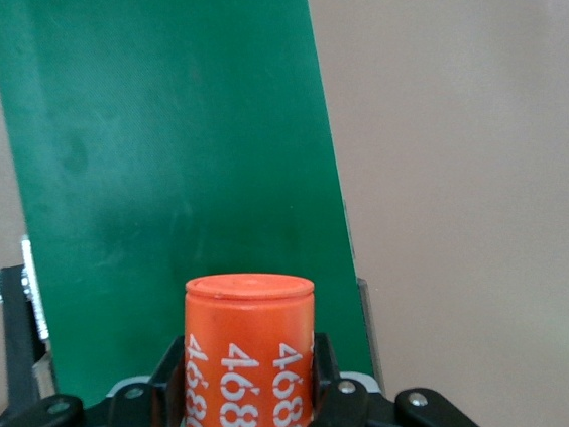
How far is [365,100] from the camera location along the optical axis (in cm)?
29.1

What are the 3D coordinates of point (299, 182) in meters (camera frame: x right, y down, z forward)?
(0.007, -0.016, 0.197)

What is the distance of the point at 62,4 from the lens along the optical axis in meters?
0.168

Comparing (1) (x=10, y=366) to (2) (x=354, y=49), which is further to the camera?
(2) (x=354, y=49)

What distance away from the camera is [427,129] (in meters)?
0.305

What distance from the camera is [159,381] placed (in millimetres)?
123

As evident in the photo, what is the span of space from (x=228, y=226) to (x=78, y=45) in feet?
0.345

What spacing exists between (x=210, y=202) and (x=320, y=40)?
0.166m

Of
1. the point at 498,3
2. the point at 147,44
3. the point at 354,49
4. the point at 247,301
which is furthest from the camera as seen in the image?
the point at 498,3

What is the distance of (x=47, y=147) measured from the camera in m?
0.166

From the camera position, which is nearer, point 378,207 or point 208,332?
point 208,332

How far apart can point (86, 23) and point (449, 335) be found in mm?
314

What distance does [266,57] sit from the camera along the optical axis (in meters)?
0.192

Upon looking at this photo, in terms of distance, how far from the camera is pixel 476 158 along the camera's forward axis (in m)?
0.318

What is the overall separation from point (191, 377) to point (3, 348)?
16.7 cm

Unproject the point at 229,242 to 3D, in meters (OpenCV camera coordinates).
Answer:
(-0.027, 0.014, 0.189)

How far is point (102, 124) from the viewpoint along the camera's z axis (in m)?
0.172

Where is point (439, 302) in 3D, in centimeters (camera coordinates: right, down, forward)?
(12.0, 6.9, 30.5)

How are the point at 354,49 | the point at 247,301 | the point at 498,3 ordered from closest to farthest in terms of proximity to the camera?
the point at 247,301 → the point at 354,49 → the point at 498,3

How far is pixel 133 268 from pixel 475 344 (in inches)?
10.71

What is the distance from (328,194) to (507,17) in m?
0.262

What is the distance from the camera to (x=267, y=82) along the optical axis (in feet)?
0.632

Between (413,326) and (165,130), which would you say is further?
(413,326)
